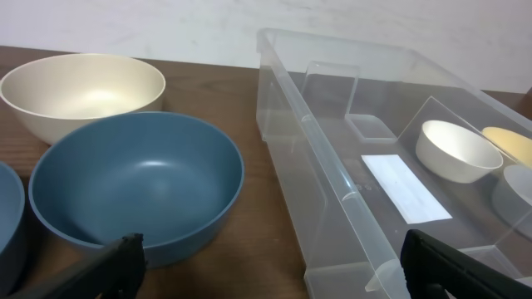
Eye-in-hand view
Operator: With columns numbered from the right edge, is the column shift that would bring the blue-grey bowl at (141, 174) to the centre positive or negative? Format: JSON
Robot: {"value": "negative"}
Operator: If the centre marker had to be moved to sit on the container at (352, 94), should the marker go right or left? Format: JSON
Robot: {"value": "right"}
